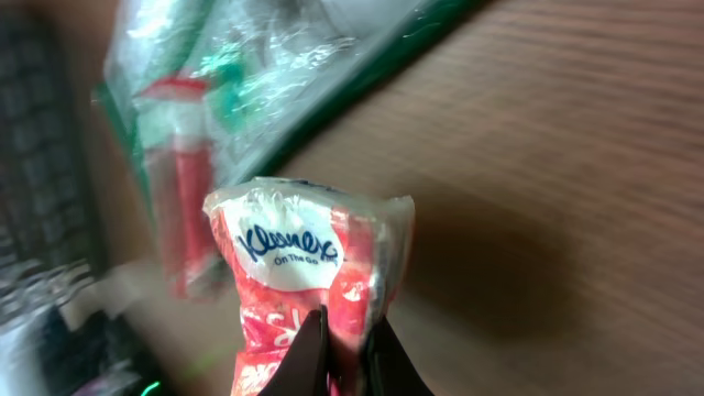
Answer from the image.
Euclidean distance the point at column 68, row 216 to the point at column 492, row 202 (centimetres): 46.4
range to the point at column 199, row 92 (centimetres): 16.6
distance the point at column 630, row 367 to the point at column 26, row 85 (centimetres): 48.1
